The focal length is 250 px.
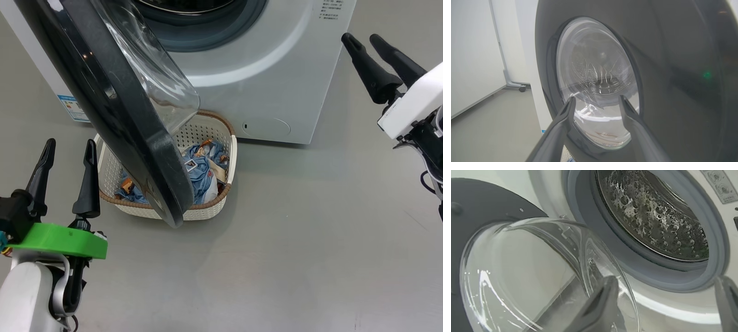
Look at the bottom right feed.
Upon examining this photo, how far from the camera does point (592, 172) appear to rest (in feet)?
1.66

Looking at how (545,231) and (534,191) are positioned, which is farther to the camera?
(534,191)

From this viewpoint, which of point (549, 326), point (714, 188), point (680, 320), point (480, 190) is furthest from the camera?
point (680, 320)

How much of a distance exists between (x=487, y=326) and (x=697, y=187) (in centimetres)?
27.6

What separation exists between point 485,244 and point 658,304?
390mm

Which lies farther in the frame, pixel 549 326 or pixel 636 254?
pixel 636 254

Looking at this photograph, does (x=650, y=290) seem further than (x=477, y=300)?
Yes

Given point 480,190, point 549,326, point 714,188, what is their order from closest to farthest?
point 714,188, point 549,326, point 480,190

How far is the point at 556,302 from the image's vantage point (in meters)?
0.34

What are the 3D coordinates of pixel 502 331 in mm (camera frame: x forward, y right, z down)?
(274, -93, 83)

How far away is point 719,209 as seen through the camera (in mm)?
286

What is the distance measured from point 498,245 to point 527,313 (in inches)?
3.41

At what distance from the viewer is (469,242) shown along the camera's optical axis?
0.31 m

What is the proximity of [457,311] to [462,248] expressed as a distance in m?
0.07

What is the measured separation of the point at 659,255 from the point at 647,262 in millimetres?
34

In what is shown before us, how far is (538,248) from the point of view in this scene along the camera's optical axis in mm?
363

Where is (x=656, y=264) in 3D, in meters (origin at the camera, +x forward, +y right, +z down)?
(0.539, 0.136, 0.029)

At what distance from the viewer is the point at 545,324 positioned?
1.013 feet

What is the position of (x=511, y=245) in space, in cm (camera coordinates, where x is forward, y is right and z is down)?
(33.6, -9.8, -0.6)

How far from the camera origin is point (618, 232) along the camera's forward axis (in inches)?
23.14

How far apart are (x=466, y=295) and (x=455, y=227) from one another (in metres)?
0.08

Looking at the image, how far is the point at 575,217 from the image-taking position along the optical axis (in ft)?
1.77

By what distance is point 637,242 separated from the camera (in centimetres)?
59.0
